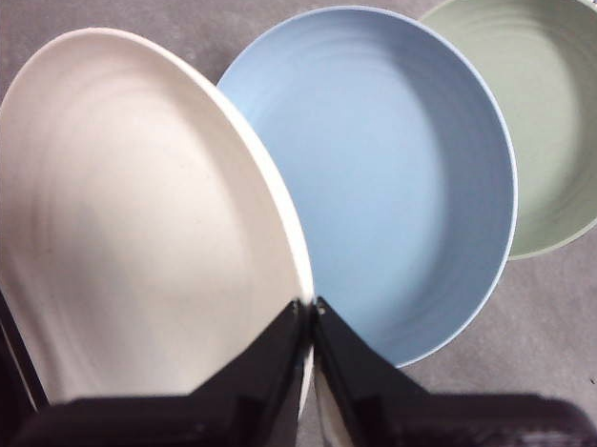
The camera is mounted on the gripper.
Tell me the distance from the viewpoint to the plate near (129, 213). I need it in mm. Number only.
184
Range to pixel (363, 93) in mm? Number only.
250
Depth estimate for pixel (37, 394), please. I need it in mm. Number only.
240
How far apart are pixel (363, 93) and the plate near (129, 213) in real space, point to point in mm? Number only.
146
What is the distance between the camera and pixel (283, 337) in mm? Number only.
102
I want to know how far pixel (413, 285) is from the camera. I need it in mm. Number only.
237
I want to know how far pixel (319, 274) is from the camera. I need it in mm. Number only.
276
